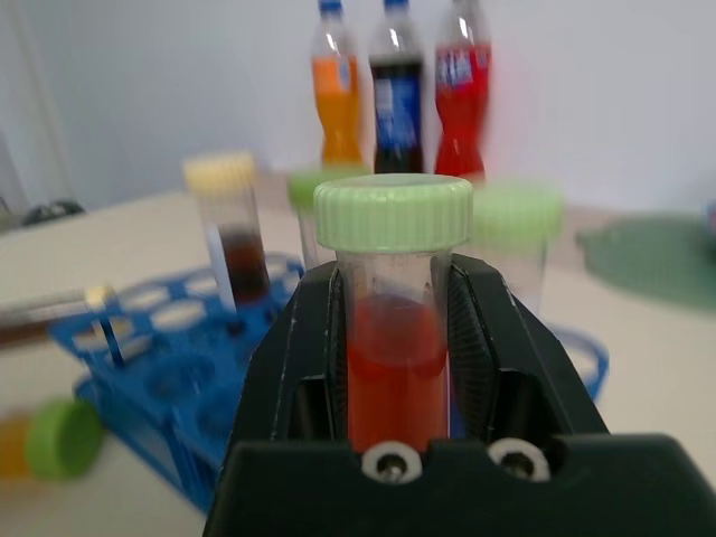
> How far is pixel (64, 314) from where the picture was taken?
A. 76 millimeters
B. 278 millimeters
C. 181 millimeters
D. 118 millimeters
B.
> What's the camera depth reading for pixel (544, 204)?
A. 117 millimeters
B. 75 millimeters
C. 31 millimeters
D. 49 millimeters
A.
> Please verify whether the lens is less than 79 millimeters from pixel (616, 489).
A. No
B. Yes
B.
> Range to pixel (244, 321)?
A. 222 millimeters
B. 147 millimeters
A.
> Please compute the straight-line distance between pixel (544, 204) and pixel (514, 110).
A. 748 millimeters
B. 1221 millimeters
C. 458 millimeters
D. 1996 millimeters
C.
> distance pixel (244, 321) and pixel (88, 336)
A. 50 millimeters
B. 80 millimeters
B.
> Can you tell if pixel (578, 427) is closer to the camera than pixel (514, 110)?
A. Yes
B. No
A.
